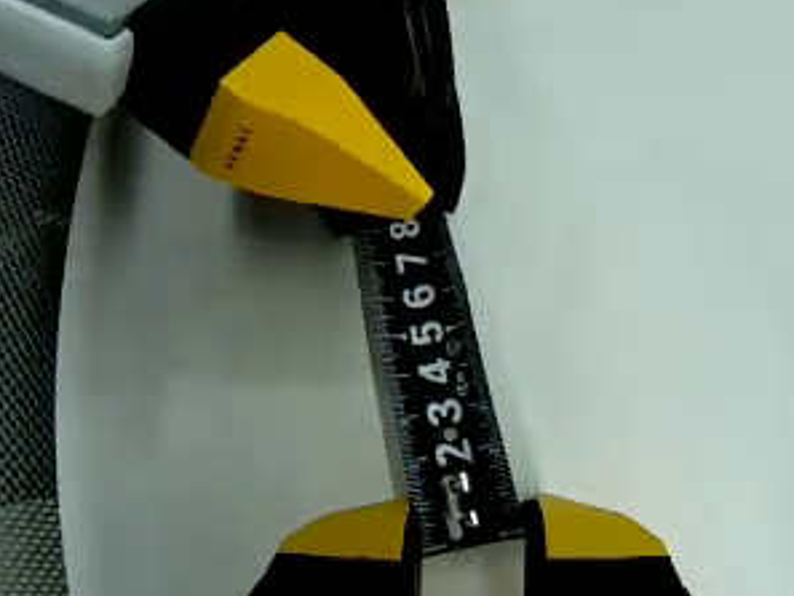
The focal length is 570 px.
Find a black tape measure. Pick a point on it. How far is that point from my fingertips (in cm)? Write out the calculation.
Where the fingertips would meet: at (490, 477), depth ≈ 12.5 cm
Black tape measure: at (423, 343), depth ≈ 12.2 cm
Forward = object depth − fingertip depth = 12.2 − 12.5 = -0.3 cm
Right of the fingertips ≈ -1.5 cm
Down from the fingertips ≈ -3.4 cm
Straight-line distance = √(forward² + right² + down²) = √((-0.3)² + (-1.5)² + (-3.4)²) = 3.7 cm
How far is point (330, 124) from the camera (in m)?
0.109
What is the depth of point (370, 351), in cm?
14.7
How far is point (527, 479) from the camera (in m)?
0.130
